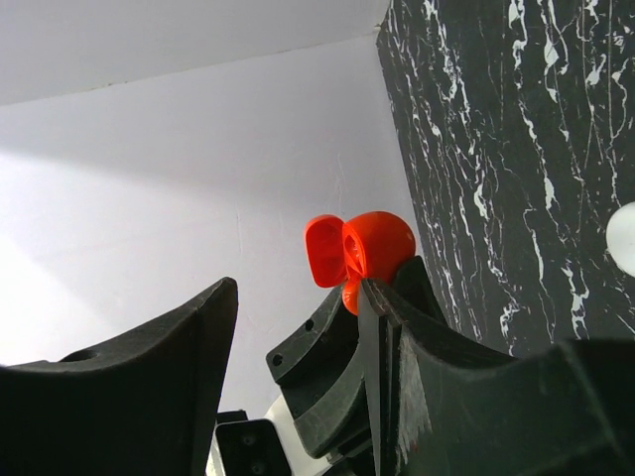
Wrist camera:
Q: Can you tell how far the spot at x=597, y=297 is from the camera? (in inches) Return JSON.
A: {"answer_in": 11.8}
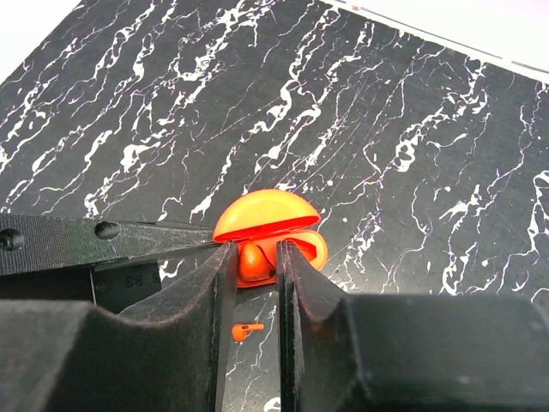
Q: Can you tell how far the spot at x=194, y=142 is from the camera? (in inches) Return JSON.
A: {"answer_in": 17.3}
